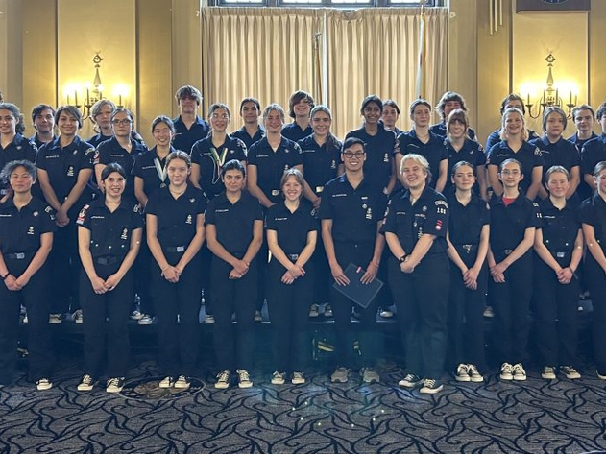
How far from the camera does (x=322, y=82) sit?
26.5 feet

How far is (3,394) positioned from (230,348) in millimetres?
1406

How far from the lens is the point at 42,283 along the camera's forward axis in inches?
168

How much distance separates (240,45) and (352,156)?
436 cm

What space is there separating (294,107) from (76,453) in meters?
2.94

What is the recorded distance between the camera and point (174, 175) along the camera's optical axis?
419cm

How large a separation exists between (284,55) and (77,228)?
431cm

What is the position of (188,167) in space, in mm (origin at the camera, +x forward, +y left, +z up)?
(4279, 737, 385)

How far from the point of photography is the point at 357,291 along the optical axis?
13.9 feet

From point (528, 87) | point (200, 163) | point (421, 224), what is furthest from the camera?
point (528, 87)

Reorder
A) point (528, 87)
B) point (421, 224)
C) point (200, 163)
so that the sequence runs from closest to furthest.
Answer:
point (421, 224) → point (200, 163) → point (528, 87)

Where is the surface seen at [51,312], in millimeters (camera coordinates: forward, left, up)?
(4704, 1771, -602)

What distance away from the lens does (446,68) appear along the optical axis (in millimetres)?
7944

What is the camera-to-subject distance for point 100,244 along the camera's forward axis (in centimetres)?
416

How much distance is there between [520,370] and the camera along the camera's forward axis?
4293mm

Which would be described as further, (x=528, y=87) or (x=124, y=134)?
(x=528, y=87)

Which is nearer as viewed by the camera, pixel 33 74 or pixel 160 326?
pixel 160 326

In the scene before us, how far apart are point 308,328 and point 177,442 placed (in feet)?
4.51

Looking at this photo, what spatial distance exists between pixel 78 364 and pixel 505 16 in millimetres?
5938

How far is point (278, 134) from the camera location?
4.63 metres

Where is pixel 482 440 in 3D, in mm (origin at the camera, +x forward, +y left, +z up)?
(3224, -891, -1058)

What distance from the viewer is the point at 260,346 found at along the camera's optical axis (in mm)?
5162

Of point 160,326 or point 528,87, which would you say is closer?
point 160,326
